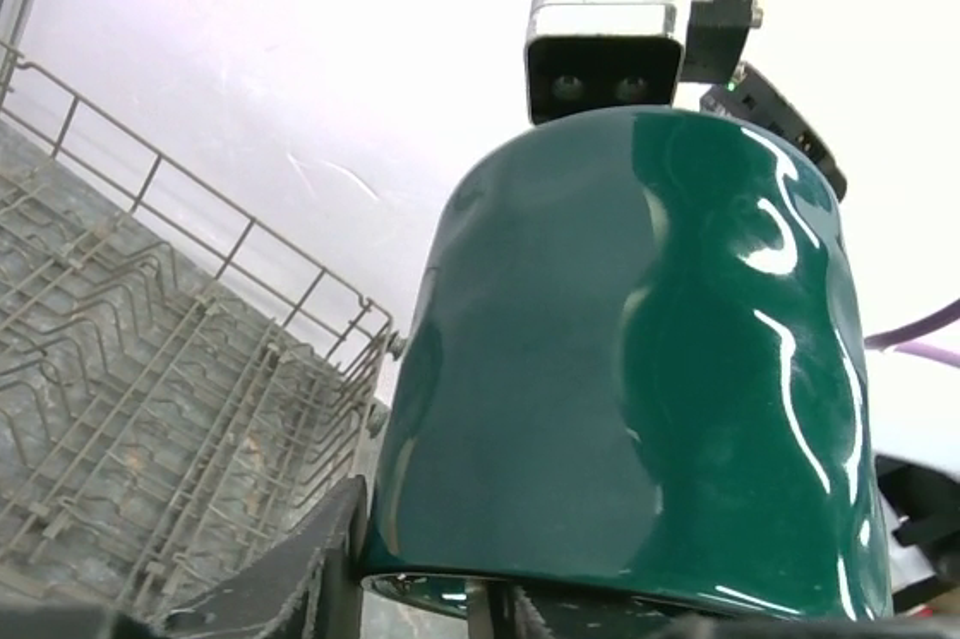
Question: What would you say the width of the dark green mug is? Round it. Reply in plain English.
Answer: I'd say 8 centimeters.

